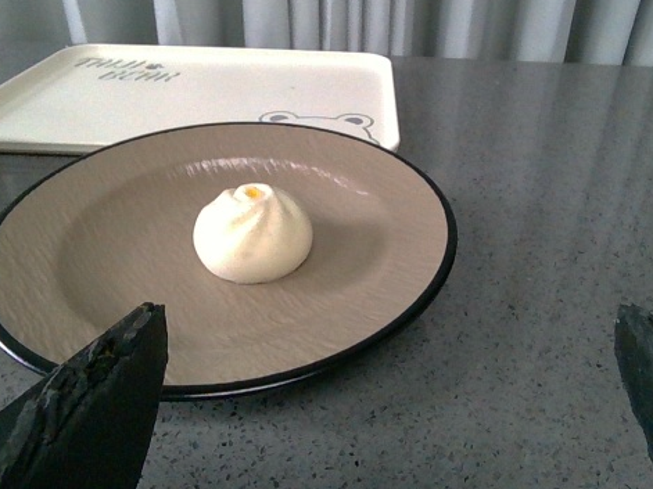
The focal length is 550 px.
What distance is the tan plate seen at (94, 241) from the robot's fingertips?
Approximately 22.5 cm.
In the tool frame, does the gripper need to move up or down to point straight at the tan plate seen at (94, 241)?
Down.
